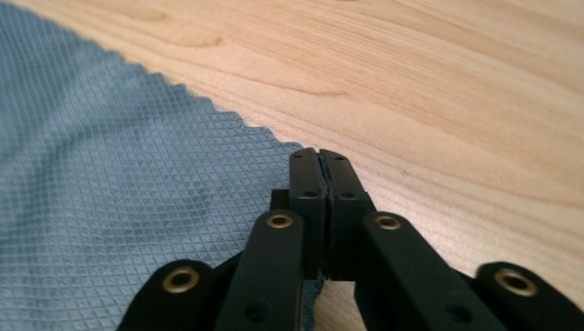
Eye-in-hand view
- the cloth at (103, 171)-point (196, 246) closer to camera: Point (196, 246)
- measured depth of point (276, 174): 99 mm
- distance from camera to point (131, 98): 128 mm
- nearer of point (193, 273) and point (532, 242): Point (193, 273)
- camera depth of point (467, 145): 125 mm
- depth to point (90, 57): 137 mm
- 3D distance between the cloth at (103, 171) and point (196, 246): 55 mm
